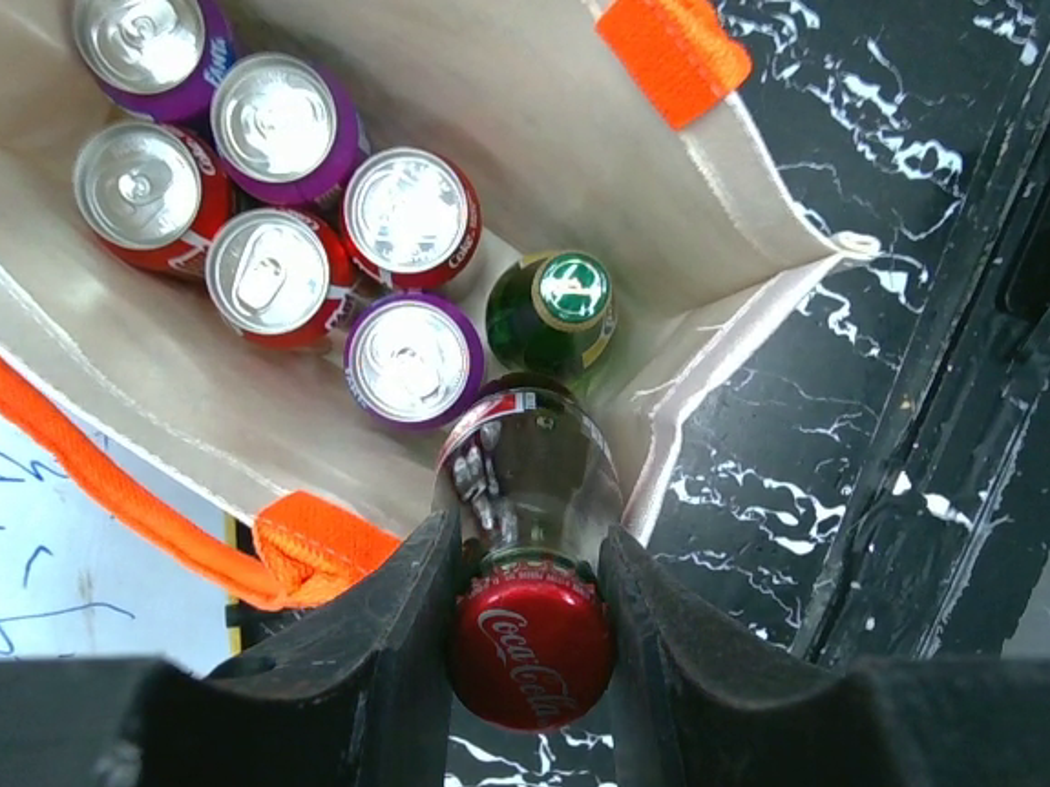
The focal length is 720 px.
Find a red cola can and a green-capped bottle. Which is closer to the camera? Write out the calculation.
Red cola can: at (154, 190), depth ≈ 30.8 cm
Green-capped bottle: at (550, 318), depth ≈ 25.8 cm
Comparison: 25.8 < 30.8
Closer: green-capped bottle
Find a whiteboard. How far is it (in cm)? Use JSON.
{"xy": [64, 583], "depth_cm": 36.3}
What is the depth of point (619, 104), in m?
0.240
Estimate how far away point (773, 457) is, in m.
0.455
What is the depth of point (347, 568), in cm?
18.7
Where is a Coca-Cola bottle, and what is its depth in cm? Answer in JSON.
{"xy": [526, 466], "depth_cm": 16.3}
